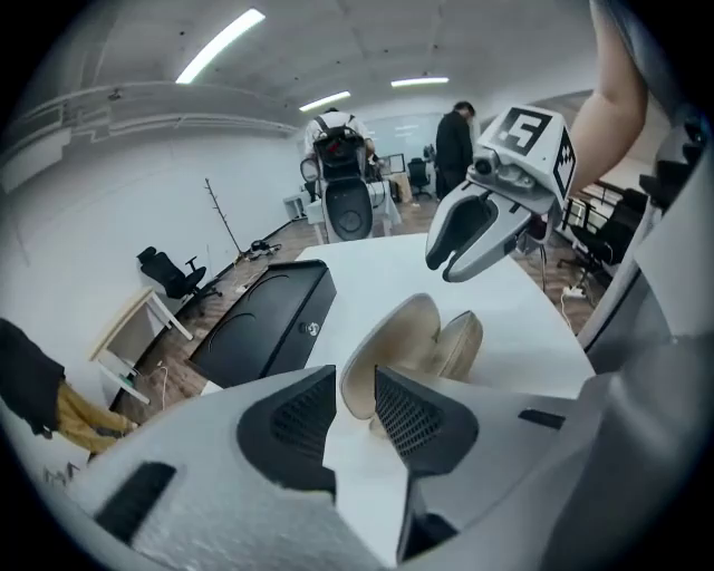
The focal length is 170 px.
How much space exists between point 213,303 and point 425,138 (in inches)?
229.48

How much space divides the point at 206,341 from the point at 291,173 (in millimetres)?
5849

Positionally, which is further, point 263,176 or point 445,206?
point 263,176

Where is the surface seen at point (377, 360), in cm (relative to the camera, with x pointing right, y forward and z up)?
(1.9, 15.2, -7.3)

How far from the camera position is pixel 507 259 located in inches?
12.53

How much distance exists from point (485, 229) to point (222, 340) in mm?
335

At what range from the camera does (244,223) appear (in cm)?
311.8

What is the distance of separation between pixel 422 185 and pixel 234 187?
4520 mm

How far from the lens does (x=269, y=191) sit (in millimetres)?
3739

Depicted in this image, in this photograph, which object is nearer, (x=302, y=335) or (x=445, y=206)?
(x=445, y=206)

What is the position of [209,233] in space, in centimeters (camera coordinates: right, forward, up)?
(-265.9, 236.4, 91.4)

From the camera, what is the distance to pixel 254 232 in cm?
339.8

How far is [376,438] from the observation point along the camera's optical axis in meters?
0.14

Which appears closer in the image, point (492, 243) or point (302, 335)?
point (492, 243)

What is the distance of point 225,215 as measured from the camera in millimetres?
2663

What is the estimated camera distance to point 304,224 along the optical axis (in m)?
4.16

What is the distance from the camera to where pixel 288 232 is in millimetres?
3876

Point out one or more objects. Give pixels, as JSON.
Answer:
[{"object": "case", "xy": [407, 351]}]
